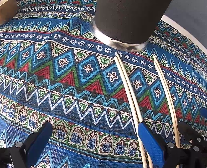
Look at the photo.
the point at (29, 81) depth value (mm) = 117
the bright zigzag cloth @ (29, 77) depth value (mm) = 119
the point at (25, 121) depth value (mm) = 100
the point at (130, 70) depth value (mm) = 155
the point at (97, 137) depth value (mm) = 111
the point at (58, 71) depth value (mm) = 135
